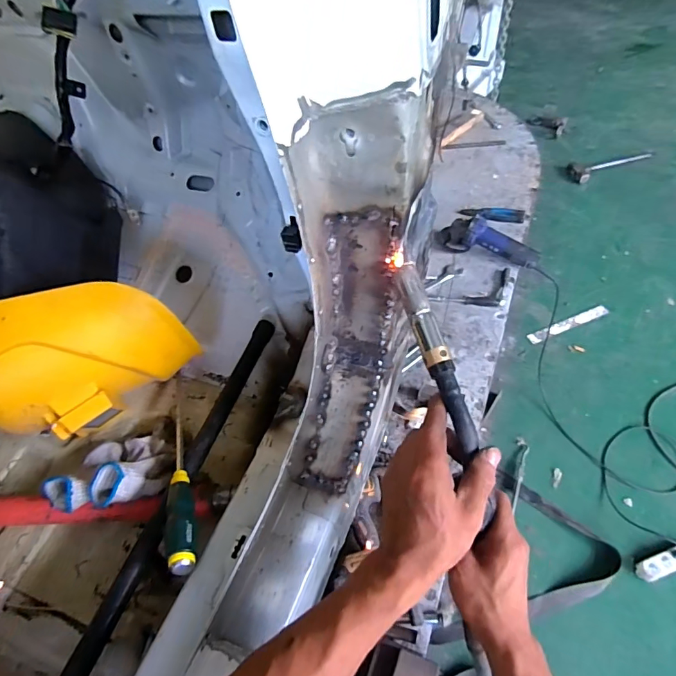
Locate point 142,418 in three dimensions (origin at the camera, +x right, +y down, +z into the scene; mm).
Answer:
(-308, 129, 679)

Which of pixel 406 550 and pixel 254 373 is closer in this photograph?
pixel 406 550

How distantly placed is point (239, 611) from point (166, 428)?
0.31 m

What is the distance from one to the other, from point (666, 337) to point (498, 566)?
1.84 m

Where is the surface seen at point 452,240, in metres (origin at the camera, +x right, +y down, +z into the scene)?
(0.351, -0.292, 1.401)

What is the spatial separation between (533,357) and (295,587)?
5.104ft

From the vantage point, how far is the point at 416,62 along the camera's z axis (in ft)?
1.02

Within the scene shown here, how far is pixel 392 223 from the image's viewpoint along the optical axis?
1.326 feet

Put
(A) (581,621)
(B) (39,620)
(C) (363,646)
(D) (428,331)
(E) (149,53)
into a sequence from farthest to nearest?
(A) (581,621), (E) (149,53), (B) (39,620), (D) (428,331), (C) (363,646)

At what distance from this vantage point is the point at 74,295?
55.0cm

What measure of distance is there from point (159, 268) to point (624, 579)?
4.843 ft

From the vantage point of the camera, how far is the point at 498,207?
1549 mm

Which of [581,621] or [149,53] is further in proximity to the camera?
[581,621]

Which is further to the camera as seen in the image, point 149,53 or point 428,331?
point 149,53

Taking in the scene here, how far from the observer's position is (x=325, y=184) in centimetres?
39.0

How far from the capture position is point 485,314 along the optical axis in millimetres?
1230

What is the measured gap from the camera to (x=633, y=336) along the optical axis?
1.77 meters

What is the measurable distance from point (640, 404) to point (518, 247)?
81.3cm

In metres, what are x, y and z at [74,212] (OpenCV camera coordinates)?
(-0.448, -0.208, 0.770)

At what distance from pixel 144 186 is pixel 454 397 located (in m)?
0.76

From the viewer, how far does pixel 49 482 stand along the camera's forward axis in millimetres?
566

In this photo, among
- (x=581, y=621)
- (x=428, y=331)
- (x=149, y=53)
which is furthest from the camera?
(x=581, y=621)

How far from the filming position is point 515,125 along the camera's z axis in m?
1.86
